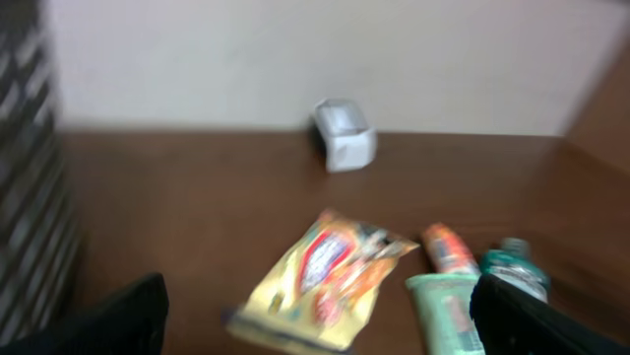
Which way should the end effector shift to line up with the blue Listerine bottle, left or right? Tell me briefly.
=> Right!
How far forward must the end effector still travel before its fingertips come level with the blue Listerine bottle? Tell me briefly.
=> 24.3 cm forward.
